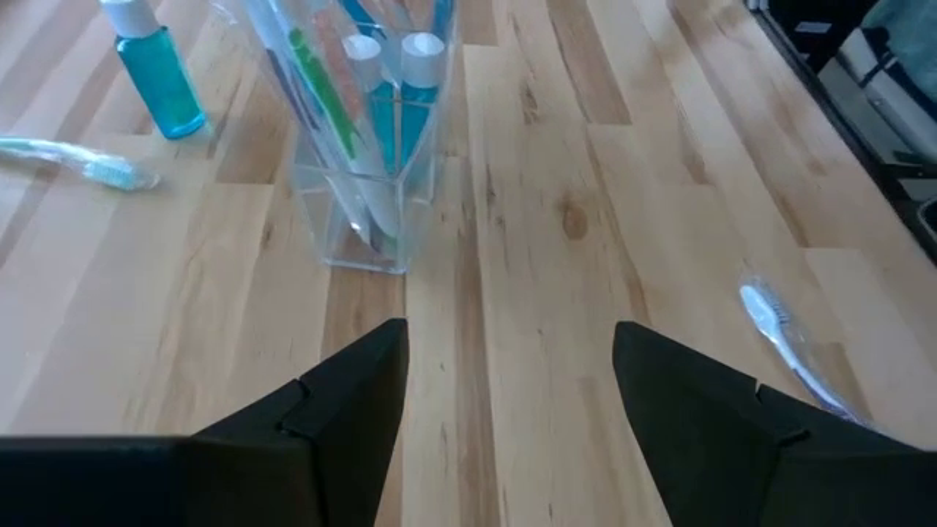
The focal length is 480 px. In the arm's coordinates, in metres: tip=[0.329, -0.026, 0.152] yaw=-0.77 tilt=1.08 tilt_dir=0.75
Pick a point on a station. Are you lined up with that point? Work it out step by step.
Station: pixel (508, 330)
Spot straight below the gripper: (467, 513)
Offset right in the picture ≈ 0.021 m
Offset up in the picture ≈ 0.093 m
Picture right, in the arm's axes = (cos(yaw), sin(yaw)) = (cos(-0.77), sin(-0.77)) = (0.718, -0.696)
Picture up, in the arm's axes = (-sin(yaw), cos(yaw)) = (0.696, 0.718)
Move = offset right × picture right + offset up × picture up = 0.021 × (0.718, -0.696) + 0.093 × (0.696, 0.718) = (0.080, 0.052) m
Goal = tip + move = (0.329, -0.026) + (0.080, 0.052) = (0.409, 0.026) m
Length of the move = √(0.080² + 0.052²) = 0.095 m
Lined up (within 0.02 m)? 0.095 ≥ 0.02, so no
